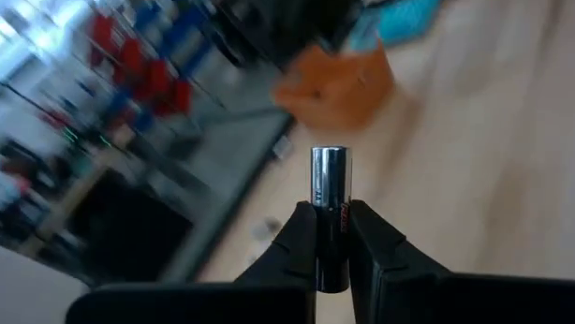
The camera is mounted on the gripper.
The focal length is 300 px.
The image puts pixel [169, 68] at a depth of 354.9 centimetres.
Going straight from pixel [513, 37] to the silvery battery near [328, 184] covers 42.3 centimetres.
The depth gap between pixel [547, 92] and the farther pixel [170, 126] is 350.7 centimetres.
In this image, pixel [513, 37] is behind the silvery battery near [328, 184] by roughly 28.0 centimetres.
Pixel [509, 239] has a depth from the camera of 24.2 centimetres.
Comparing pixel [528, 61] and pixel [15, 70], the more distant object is pixel [15, 70].
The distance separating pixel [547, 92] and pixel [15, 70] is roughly 429.1 centimetres.
